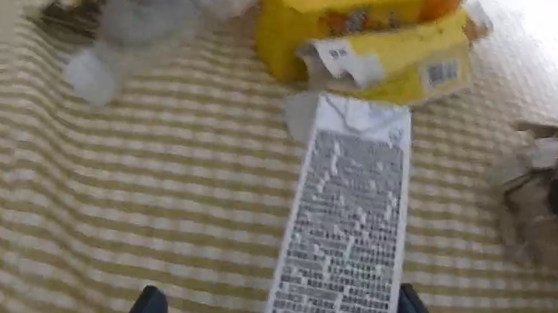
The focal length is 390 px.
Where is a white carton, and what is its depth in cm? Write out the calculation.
Position in the image: (339, 249)
Endpoints: (282, 242), (402, 259)
Apparent span = sqrt((402 - 282)^2 + (259 - 242)^2) = 121 px
Real span ≈ 3.8 cm
Depth = focal length * real span / apparent span = 390 * 3.8 / 121 = 12.2 cm
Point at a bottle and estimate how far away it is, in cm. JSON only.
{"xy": [170, 7], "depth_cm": 17.0}
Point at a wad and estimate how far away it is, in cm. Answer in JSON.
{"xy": [532, 236], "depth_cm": 16.9}
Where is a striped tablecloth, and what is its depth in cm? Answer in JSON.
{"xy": [158, 187], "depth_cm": 17.9}
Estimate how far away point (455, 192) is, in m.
0.201
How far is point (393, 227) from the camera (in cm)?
11.7
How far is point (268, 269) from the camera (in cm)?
16.7
